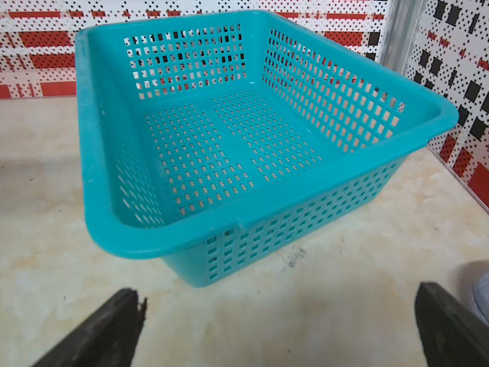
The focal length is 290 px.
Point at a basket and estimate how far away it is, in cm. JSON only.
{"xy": [247, 130], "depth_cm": 38.5}
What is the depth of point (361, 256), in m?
0.247
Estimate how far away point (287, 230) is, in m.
0.219
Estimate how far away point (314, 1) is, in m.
0.465
